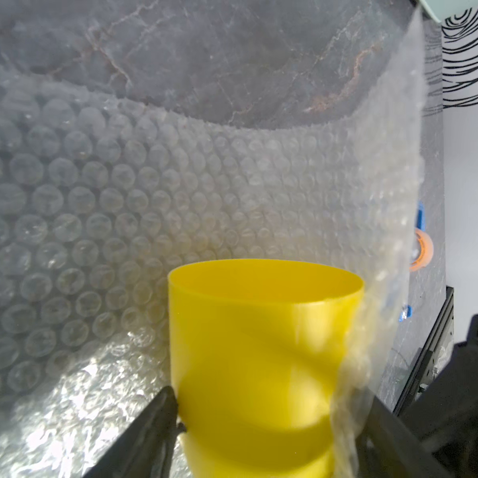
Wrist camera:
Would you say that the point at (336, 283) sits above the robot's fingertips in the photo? yes
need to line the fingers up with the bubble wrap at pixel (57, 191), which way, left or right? left
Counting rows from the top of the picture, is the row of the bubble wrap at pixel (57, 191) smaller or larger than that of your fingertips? smaller
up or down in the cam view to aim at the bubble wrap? up
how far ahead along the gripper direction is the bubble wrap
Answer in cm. 3.1
